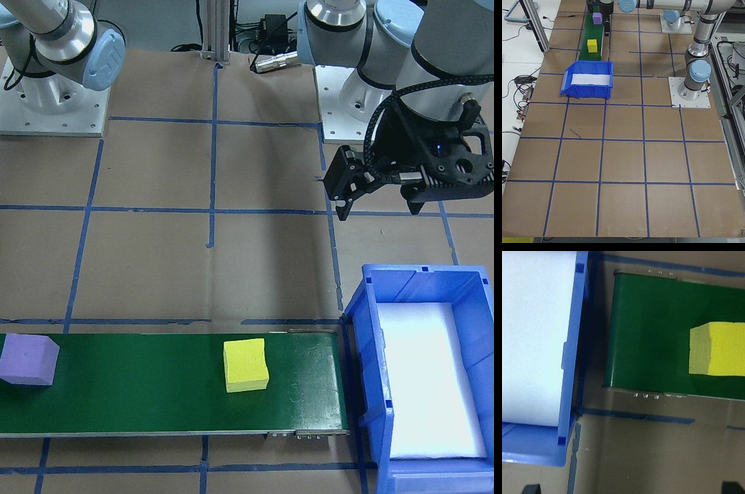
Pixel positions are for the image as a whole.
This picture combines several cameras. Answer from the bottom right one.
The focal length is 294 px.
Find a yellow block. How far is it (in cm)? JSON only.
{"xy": [724, 350], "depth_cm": 32.1}
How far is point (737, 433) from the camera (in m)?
0.470
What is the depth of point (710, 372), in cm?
32.3
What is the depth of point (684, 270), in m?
0.449
